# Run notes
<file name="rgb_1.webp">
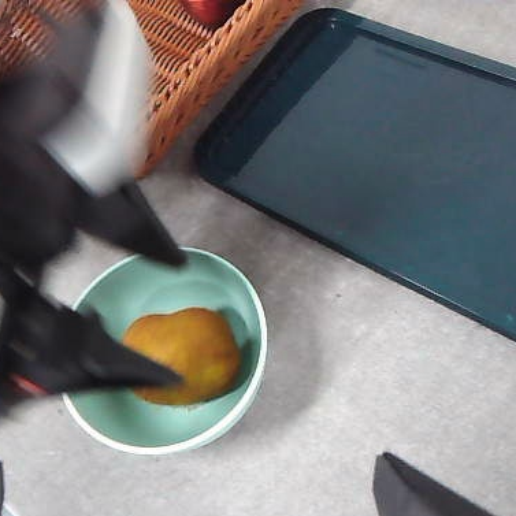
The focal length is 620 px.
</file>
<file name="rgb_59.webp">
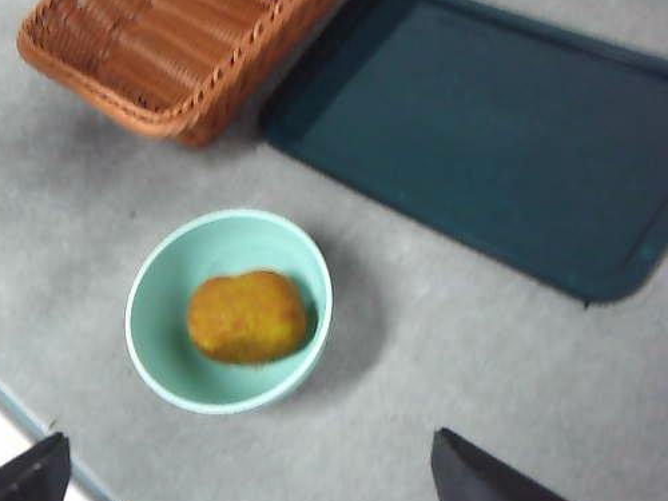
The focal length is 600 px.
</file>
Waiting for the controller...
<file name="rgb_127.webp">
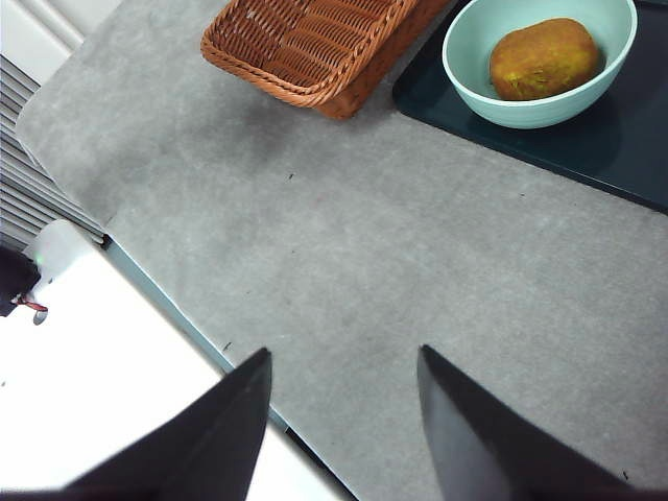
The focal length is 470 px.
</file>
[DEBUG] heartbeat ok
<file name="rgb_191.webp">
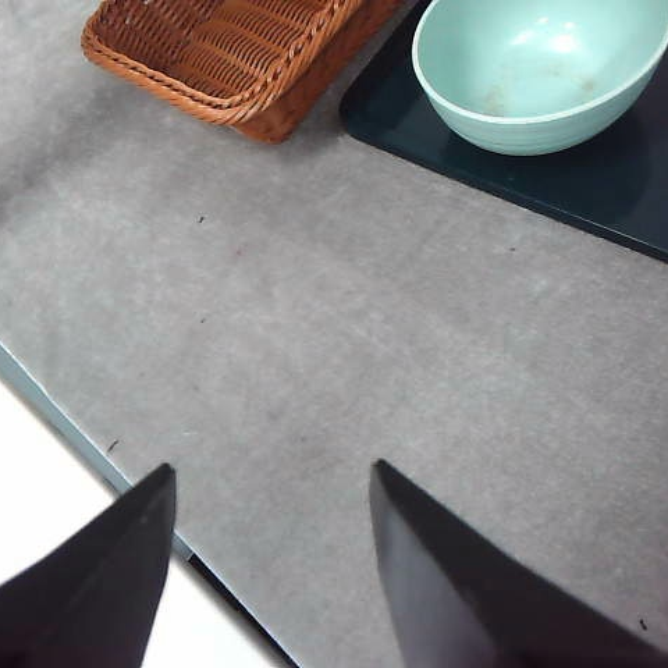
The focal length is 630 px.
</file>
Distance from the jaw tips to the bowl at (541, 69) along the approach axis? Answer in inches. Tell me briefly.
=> About 11.4 inches, forward only.
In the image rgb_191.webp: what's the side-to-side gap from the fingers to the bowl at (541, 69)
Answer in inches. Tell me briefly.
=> That's 6.2 inches to the right.
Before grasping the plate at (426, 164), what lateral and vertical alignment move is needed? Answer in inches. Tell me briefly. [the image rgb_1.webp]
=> Slide 5.9 inches to the right and 1.0 inches up.
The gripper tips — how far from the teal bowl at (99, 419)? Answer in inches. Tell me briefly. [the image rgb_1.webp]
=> Approximately 8.9 inches.
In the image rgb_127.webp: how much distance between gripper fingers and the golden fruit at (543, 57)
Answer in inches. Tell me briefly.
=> I'd put it at 11.2 inches.
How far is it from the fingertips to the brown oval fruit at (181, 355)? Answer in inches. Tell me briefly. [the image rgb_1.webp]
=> About 8.3 inches.
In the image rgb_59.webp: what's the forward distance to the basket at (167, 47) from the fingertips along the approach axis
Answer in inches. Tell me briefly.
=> Roughly 16.7 inches.
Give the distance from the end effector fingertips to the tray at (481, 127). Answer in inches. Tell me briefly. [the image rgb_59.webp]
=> approx 13.2 inches
